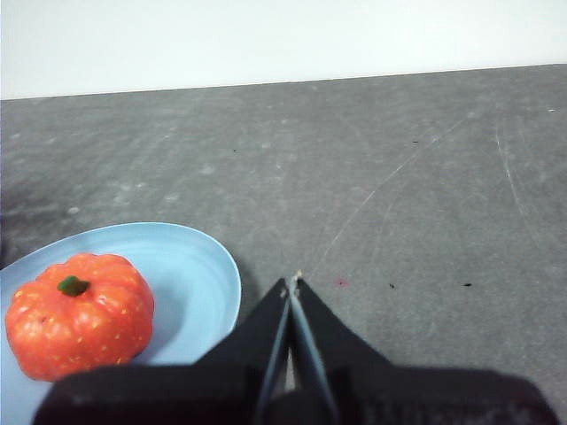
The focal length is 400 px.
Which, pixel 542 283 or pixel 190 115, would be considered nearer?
pixel 542 283

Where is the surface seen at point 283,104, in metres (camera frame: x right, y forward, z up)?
(-0.011, 0.633, 0.169)

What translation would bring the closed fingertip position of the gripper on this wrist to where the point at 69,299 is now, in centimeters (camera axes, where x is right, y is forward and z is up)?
(-12.4, 9.2, -2.4)

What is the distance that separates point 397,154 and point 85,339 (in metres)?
0.361

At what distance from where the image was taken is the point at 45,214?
0.412 m

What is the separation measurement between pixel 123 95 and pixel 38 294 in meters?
0.599

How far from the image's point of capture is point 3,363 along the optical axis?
0.256 m

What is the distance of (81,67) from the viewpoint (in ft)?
2.433

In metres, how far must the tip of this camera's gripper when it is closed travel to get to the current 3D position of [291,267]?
0.184

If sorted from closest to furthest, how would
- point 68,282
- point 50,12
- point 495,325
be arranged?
point 68,282 < point 495,325 < point 50,12

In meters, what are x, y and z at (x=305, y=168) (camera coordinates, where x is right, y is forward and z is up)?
(0.016, 0.450, 0.048)

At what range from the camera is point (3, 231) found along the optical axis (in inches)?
15.47

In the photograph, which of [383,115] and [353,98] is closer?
[383,115]

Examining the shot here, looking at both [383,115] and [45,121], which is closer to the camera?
[383,115]

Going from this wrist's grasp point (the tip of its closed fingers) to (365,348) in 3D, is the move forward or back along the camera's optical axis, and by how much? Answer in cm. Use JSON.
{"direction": "back", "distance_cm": 4.8}

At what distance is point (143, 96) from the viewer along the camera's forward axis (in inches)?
28.82

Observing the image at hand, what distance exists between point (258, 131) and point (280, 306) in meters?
0.468

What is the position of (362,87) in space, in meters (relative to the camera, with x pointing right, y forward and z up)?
(0.121, 0.670, 0.208)

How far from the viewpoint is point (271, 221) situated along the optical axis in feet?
1.215

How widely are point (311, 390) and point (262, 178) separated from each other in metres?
0.360

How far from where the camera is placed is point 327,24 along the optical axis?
2.217 ft

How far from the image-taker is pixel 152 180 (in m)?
0.458

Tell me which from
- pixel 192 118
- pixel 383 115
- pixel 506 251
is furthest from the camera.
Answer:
pixel 192 118

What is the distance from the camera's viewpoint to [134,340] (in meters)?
0.235

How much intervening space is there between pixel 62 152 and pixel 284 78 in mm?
389

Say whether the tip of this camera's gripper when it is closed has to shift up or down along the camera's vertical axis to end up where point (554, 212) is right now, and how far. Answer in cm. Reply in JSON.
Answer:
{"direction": "up", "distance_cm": 2.4}

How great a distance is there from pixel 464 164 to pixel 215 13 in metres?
0.490
